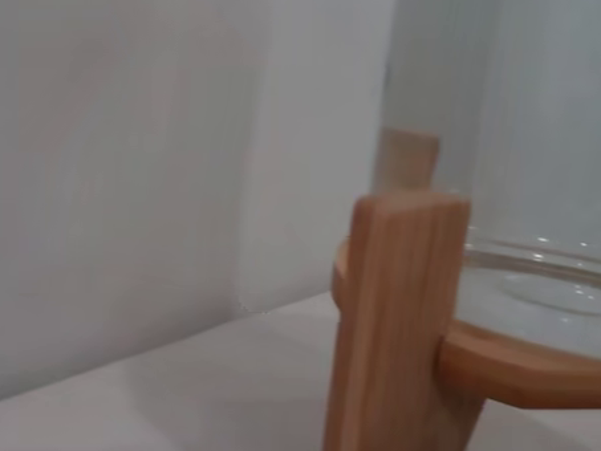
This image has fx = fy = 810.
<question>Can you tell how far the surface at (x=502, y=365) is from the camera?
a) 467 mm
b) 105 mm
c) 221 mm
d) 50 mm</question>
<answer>c</answer>
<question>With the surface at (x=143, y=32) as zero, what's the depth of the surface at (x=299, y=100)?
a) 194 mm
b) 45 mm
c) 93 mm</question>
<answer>c</answer>
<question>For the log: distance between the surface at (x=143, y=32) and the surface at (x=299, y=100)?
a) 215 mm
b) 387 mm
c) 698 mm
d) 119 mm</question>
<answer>d</answer>
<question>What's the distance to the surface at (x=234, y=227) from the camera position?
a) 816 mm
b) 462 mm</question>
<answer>b</answer>
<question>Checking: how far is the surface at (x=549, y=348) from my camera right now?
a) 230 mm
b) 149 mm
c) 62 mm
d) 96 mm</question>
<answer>a</answer>
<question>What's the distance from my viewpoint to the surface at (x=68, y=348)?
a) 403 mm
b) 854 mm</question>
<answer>a</answer>
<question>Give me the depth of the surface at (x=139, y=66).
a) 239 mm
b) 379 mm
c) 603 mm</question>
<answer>b</answer>
